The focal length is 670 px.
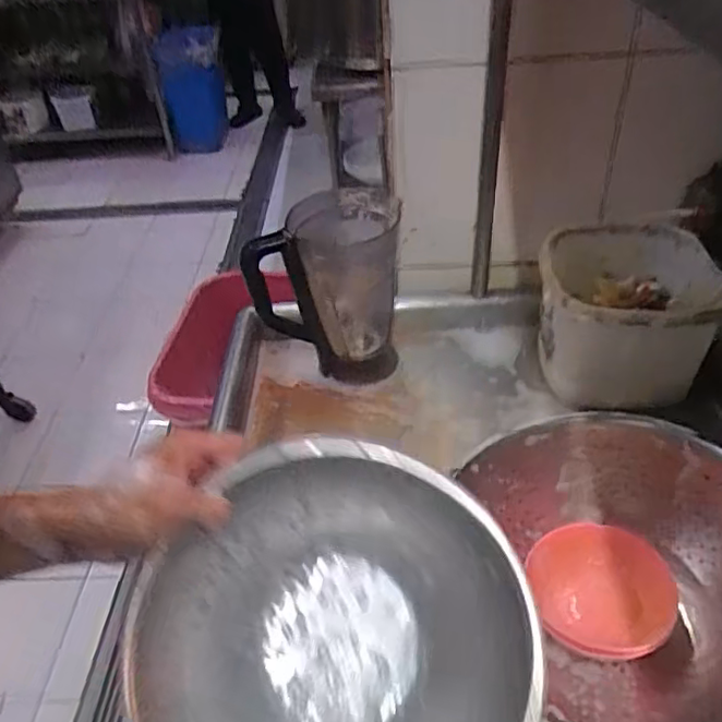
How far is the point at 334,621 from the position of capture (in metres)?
0.51

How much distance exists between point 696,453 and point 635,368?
0.738 ft

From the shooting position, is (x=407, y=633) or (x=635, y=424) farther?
(x=635, y=424)

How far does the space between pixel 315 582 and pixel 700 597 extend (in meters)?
0.40

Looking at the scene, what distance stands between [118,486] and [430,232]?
734mm

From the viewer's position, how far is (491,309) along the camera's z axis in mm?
1016

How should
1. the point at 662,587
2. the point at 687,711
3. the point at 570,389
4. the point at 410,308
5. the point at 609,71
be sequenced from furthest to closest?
the point at 410,308 > the point at 570,389 > the point at 609,71 > the point at 662,587 > the point at 687,711

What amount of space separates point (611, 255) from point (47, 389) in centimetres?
208.0

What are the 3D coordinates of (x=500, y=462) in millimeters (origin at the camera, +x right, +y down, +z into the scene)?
(147, 108, 708)

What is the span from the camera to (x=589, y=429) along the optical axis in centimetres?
70.9

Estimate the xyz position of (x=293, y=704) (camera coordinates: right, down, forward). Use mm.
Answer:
(-49, 250, 489)

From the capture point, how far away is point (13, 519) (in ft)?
1.36

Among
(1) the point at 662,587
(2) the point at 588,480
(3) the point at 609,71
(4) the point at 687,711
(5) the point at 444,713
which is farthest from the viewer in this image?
(3) the point at 609,71

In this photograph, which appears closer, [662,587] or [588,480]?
[662,587]

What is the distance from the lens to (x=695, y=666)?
614 mm

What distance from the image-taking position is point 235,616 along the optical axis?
0.51 metres

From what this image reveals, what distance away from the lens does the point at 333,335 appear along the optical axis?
95.4 cm

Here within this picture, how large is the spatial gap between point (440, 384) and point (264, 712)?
22.63 inches

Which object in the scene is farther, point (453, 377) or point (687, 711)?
point (453, 377)

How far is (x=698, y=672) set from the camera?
608 millimetres

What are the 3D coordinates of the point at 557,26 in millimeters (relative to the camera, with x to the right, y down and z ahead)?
(222, -377, 754)

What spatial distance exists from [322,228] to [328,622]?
1.938 feet

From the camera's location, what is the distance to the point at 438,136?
3.140ft
